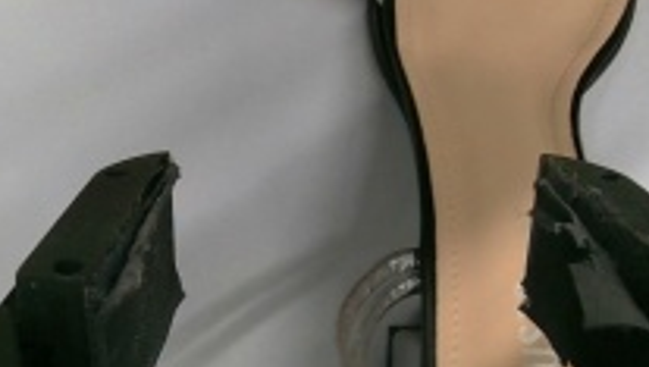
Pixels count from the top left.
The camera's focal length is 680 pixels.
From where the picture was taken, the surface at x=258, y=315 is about 203 mm away.
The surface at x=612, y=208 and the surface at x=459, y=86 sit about 118 mm from each other.
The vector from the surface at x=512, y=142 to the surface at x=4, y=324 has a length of 151 mm.
